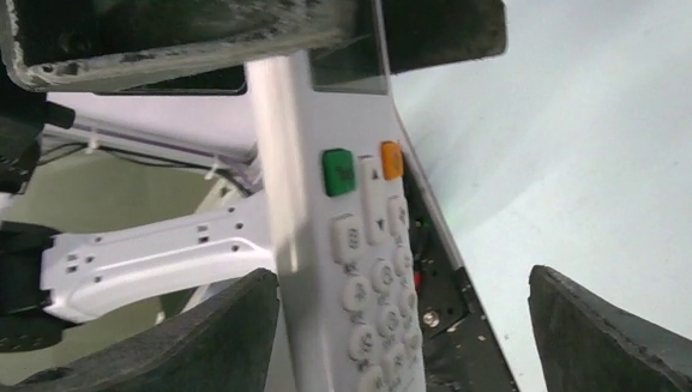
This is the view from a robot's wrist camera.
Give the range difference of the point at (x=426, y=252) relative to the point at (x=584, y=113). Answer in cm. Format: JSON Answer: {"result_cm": 9.7}
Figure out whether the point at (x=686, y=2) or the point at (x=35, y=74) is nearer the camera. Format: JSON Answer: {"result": "point at (x=35, y=74)"}
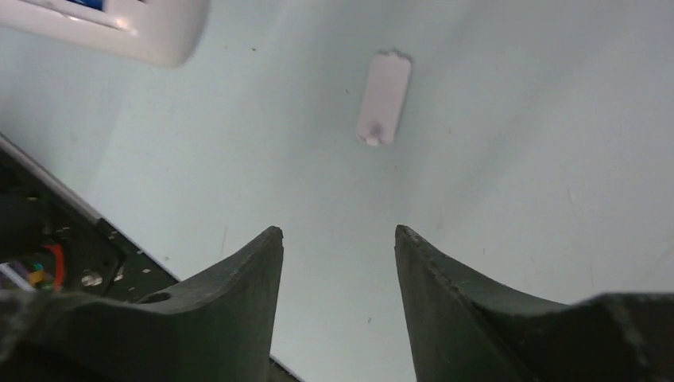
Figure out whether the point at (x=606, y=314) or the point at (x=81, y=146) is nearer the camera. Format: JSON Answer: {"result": "point at (x=606, y=314)"}
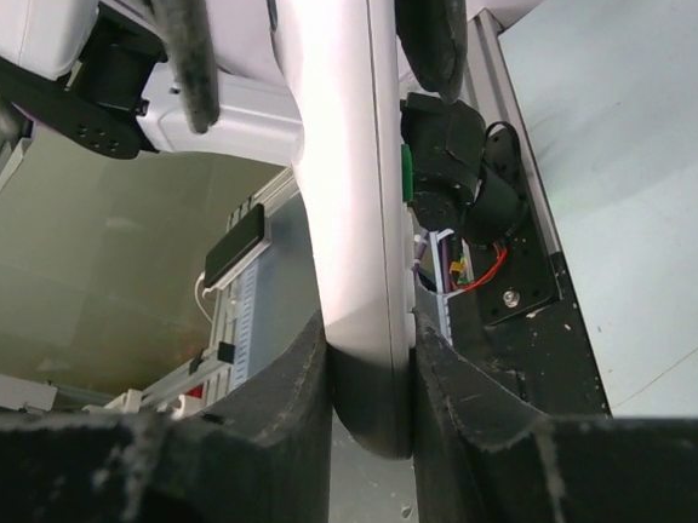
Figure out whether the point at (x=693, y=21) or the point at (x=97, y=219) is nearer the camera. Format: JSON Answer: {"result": "point at (x=693, y=21)"}
